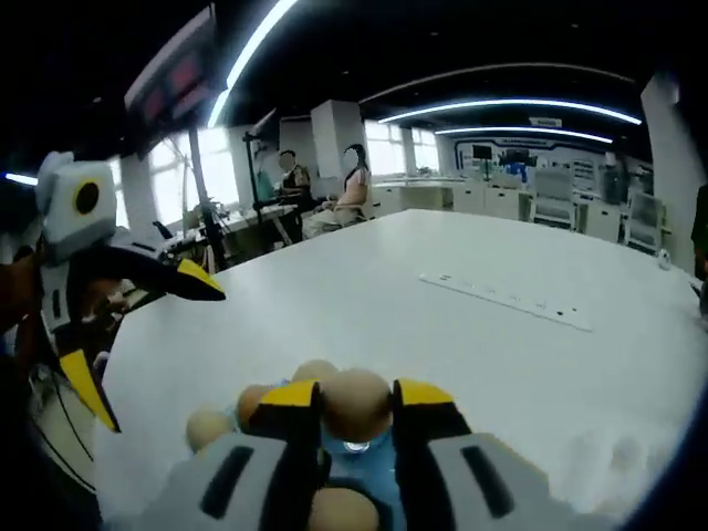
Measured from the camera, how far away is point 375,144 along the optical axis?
16.396ft

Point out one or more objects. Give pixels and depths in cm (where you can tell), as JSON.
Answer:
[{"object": "smooth tan egg", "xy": [356, 404], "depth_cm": 10.0}, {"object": "blue egg tray", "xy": [366, 474]}]

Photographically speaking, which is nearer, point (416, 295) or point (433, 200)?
point (416, 295)

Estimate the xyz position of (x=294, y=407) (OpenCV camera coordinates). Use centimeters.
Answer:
(-2.3, 5.0, 7.4)

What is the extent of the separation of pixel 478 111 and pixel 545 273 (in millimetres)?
6118

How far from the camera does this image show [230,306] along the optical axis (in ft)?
1.232

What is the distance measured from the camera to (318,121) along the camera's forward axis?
3.799 m

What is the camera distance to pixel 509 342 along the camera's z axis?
21.0cm

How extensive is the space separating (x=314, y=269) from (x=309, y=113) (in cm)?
498.0

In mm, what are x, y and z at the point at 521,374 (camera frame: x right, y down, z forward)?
(158, 97, 167)

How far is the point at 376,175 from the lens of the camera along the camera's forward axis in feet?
17.000

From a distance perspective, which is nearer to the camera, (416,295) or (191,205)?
(416,295)

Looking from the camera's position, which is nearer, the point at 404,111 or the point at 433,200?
the point at 433,200

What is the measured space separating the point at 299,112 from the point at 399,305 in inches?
200.39

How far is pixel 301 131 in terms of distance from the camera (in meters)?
4.170

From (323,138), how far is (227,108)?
77.69 inches

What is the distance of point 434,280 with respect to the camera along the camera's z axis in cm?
37.1

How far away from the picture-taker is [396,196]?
9.713 ft
